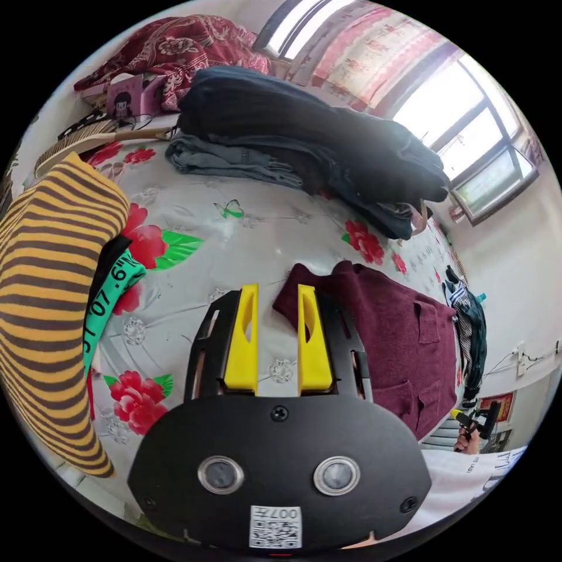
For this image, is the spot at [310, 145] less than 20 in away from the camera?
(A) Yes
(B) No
A

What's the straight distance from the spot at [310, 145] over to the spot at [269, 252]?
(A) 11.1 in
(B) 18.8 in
A

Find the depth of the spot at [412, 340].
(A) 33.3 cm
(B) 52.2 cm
A

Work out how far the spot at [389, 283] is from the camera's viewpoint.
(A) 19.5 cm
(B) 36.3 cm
B

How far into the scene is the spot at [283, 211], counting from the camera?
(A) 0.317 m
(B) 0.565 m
A

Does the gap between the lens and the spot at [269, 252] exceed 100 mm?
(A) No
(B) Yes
B

